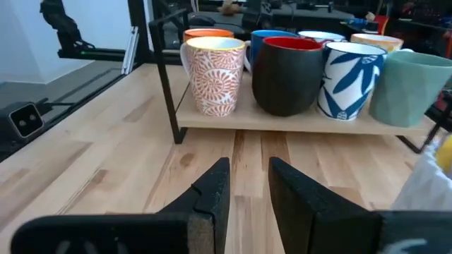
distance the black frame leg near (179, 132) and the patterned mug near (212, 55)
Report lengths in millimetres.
135 millimetres
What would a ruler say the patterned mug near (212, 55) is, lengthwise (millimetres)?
122 millimetres
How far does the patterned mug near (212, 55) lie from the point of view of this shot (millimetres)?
292 millimetres
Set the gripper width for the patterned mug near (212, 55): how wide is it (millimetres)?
74 millimetres
